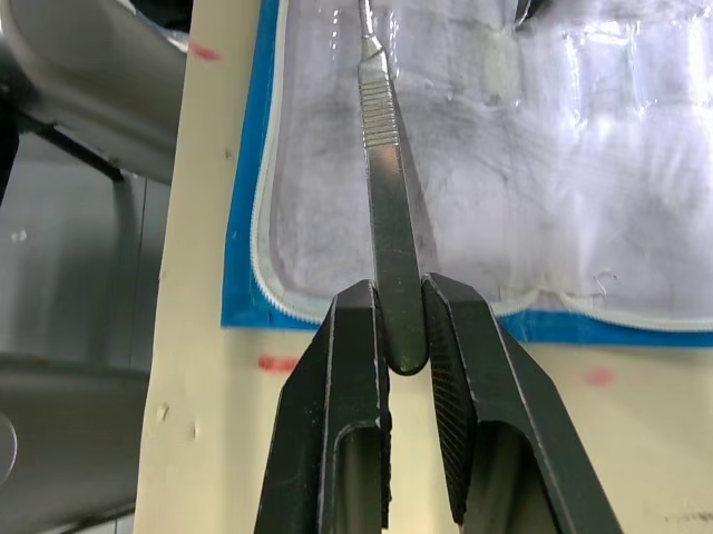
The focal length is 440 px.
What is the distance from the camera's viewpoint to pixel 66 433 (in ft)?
0.758

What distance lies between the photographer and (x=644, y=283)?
11.8 centimetres

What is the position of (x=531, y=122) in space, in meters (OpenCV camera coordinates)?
(0.052, -0.042, 0.128)

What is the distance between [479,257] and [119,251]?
829mm

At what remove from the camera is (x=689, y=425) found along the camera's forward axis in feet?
0.385

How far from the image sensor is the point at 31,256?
78.8 cm

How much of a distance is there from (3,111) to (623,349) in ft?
1.085

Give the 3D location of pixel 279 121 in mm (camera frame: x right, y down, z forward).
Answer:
(-22, -40, 120)

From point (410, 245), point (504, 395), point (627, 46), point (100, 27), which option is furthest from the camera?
point (100, 27)

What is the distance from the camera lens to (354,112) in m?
0.125

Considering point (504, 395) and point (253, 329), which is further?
point (253, 329)

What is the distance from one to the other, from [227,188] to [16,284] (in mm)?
877

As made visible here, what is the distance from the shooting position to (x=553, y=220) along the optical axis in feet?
0.392

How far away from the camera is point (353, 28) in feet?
0.435

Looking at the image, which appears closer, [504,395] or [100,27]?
[504,395]

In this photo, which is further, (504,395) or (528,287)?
(528,287)

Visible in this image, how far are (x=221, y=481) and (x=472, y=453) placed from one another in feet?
0.236

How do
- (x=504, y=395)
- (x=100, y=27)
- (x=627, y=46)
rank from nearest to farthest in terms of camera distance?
(x=504, y=395) < (x=627, y=46) < (x=100, y=27)

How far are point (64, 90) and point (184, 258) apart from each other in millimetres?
215

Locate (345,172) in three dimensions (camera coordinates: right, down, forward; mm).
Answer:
(-3, -25, 119)

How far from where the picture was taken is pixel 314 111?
12.3 centimetres

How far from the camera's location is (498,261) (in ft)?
0.378

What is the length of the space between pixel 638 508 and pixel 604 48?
13.4 cm
